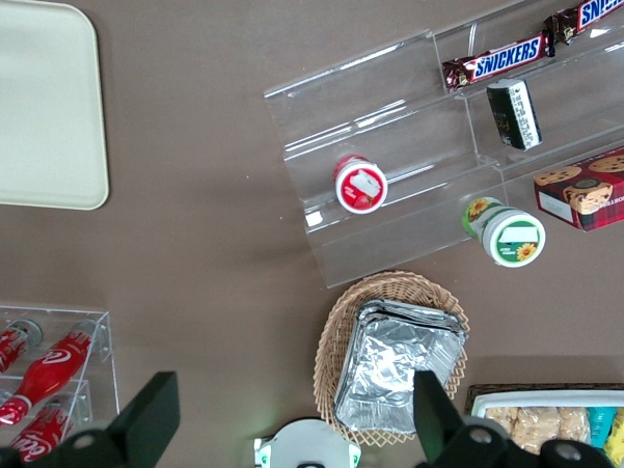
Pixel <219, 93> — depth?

Depth: 54.9 centimeters.

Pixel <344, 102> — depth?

Depth: 54.9 centimeters.

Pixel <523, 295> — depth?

Depth: 64.2 centimeters.

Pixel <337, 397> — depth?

Depth: 60.3 centimeters.

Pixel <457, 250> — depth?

Depth: 61.8 centimeters.

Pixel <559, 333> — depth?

Depth: 66.6 centimeters.

